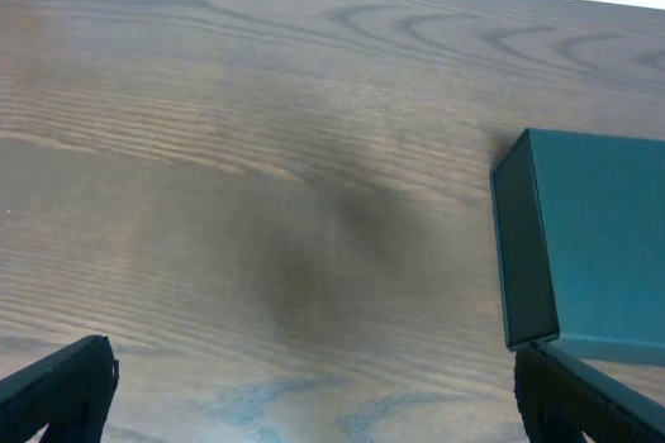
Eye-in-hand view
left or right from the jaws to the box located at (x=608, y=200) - right
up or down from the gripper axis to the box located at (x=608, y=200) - down
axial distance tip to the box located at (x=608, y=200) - 228 mm
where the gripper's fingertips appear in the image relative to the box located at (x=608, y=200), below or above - below
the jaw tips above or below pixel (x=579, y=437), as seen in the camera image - above
